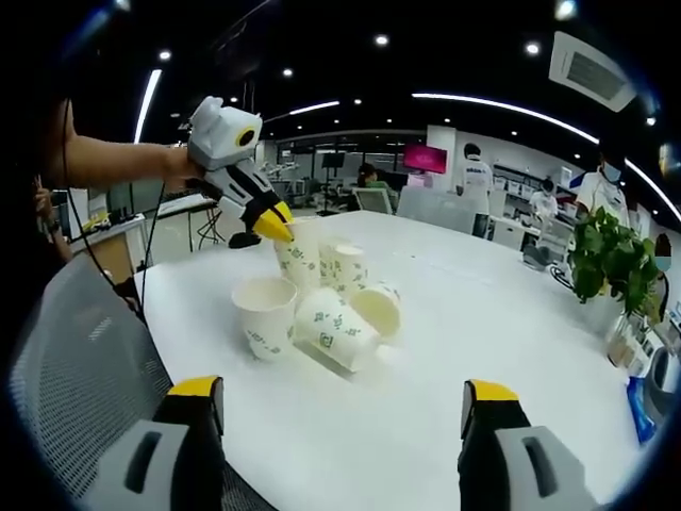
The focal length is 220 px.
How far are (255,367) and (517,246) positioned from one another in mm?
2926

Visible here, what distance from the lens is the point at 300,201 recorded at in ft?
17.09

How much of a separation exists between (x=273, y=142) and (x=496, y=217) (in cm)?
564.4

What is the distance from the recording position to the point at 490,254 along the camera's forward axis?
0.72m

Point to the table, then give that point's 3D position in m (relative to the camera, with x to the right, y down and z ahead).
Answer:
(447, 362), at (0.140, 0.116, 0.256)

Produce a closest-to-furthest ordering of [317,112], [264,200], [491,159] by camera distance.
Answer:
1. [264,200]
2. [491,159]
3. [317,112]

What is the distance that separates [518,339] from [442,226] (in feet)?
3.00

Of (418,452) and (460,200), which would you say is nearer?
(418,452)

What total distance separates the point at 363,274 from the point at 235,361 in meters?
0.23

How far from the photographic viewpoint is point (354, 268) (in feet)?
1.16

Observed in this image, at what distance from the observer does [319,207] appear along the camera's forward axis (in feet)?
16.92

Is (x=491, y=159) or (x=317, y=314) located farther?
(x=491, y=159)

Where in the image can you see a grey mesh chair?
(75, 373)

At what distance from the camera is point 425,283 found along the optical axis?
46.6 cm

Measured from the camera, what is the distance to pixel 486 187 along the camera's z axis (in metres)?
1.82

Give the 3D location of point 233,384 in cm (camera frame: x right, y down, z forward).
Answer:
(-11.8, 12.2, 20.5)

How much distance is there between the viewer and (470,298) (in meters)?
0.41

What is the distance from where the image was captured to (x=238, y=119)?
0.594ft

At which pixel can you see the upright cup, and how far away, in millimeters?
(266, 316), 212 millimeters

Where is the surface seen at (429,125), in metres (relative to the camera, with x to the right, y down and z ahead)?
(2.071, -3.506, 4.126)
